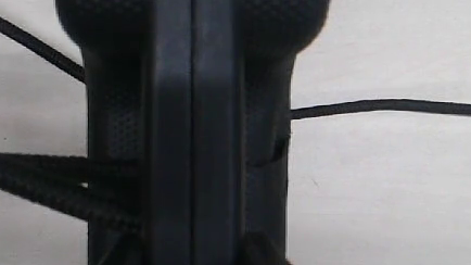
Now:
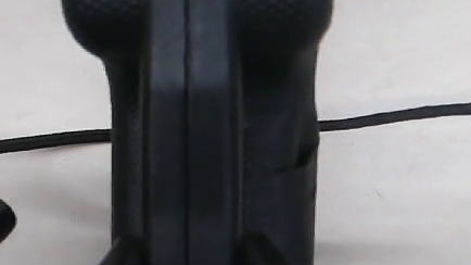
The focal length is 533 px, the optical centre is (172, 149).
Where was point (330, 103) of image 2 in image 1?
hidden
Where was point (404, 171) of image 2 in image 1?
[339, 161]
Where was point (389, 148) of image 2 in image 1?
[326, 139]
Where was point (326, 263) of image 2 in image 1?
hidden
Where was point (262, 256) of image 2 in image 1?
on the gripper
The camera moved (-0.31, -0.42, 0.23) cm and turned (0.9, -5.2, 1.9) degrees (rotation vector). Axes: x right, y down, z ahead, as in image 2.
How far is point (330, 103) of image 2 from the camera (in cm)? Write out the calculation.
Match in image 1: hidden, so can't triangulate
Depth ≈ 31.2 cm
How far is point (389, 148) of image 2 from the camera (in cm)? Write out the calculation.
Match in image 1: (326, 139)
Lens distortion: small
Corrected for the turn = (326, 139) rotated by (-0.9, 5.2, -1.9) degrees = (380, 141)
Shift in x = 380 - 389 = -9 px, too small to triangulate
Depth ≈ 30.8 cm
